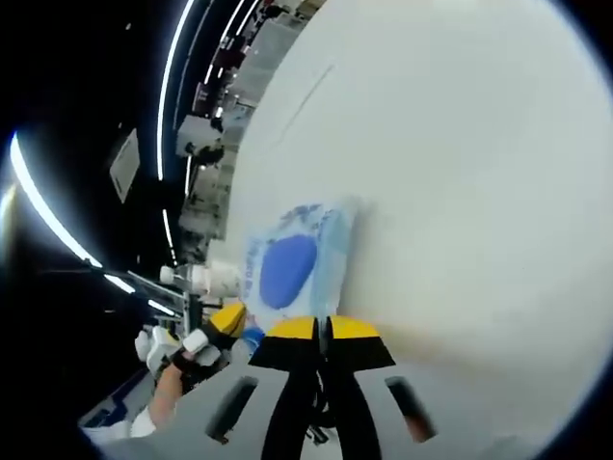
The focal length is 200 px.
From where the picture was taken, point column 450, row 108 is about 8 centimetres away.
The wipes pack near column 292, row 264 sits 17 centimetres from the camera.
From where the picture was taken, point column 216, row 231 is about 482 centimetres away.
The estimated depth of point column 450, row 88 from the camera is 8 centimetres.
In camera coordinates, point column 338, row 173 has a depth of 17 centimetres.
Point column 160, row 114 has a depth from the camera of 308 centimetres.
